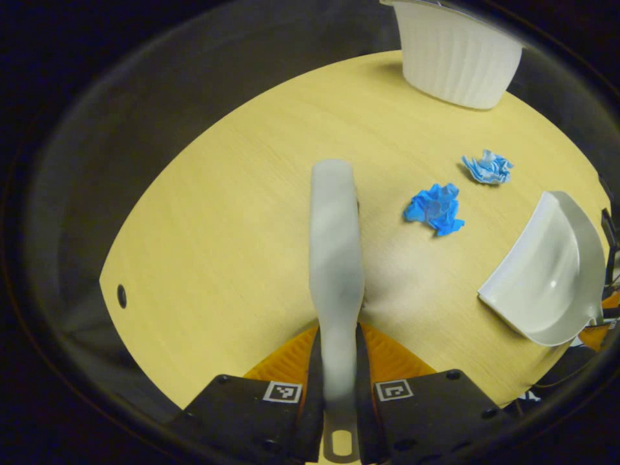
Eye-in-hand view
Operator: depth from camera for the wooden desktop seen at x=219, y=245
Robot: about 215 millimetres
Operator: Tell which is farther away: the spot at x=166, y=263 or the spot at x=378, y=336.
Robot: the spot at x=166, y=263
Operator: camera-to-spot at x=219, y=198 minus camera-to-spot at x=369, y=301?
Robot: about 62 millimetres
